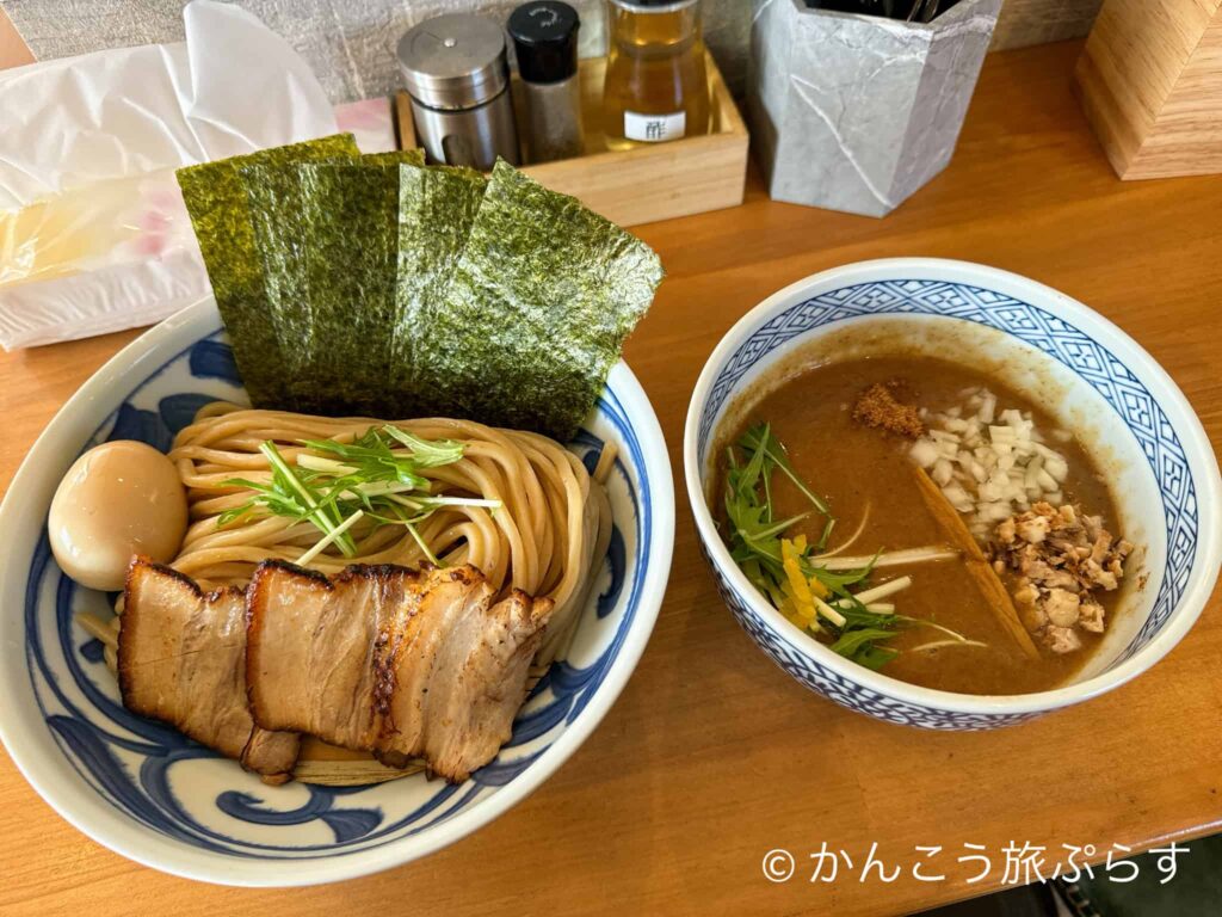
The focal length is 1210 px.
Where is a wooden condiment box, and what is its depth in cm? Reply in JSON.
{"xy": [645, 165], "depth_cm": 54.9}
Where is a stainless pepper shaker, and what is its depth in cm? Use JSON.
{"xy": [460, 91], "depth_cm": 51.5}
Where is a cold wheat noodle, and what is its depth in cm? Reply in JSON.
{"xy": [486, 539], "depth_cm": 45.0}
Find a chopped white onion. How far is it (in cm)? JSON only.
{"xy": [989, 460], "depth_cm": 47.4}
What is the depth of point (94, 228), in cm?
53.2
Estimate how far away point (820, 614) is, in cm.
43.1
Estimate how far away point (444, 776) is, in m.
0.40
